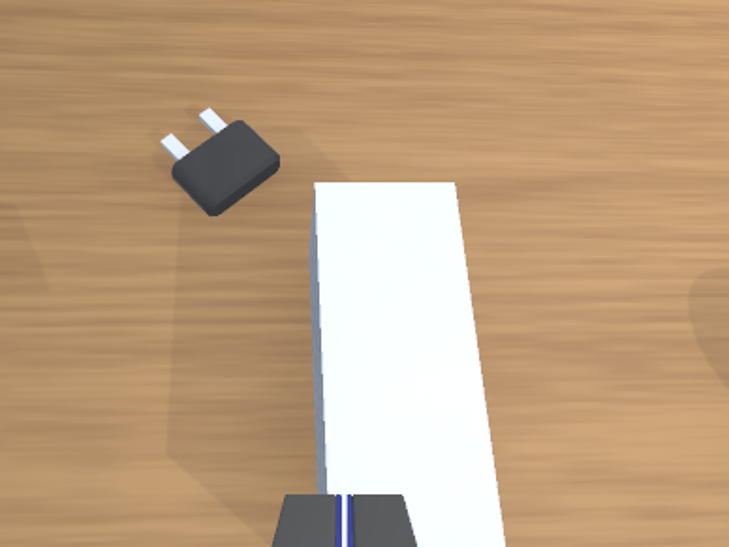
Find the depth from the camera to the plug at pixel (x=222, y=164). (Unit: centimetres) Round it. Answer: 25cm.
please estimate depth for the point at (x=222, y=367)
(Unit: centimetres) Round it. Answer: 22cm.
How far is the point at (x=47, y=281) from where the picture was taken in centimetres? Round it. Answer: 23cm.
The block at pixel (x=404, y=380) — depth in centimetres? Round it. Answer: 18cm.
